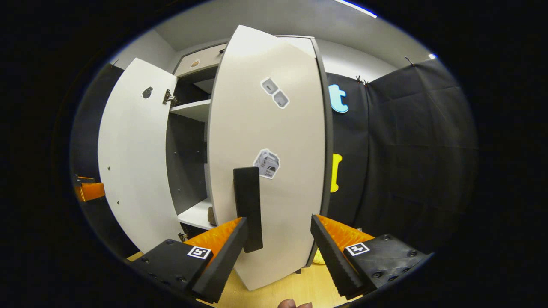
1. how far apart the surface at column 317, row 63 and the surface at column 293, row 159
Reply in plain English.
approx 334 millimeters
2. Tell me which of the surface at column 317, row 63 and the surface at column 348, row 182 is more distant from the lens. Reply in plain English.
The surface at column 348, row 182, it's more distant.
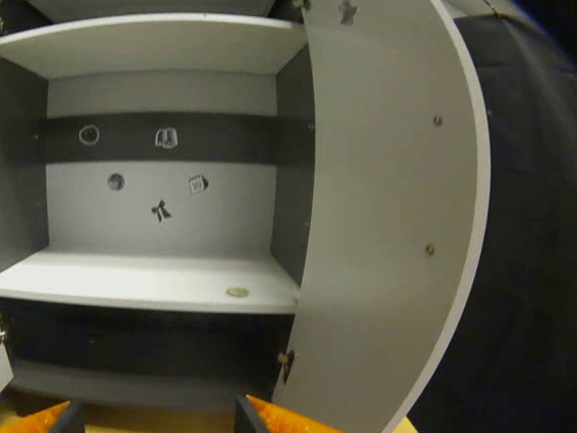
3. how far apart the surface at column 94, row 152 and the surface at column 42, row 76
Reply in plain English.
approx 241 millimeters
4. Tell me which of the surface at column 86, row 23 and the surface at column 94, row 152 is more distant from the lens. Reply in plain English.
The surface at column 94, row 152, it's more distant.
